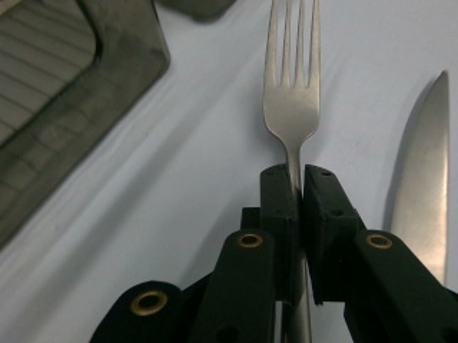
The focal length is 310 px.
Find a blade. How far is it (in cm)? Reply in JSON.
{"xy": [420, 177], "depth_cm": 12.7}
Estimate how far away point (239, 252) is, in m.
0.065
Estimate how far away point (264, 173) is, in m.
0.099
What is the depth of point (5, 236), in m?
0.110
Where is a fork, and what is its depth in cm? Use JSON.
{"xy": [291, 96], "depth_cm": 11.9}
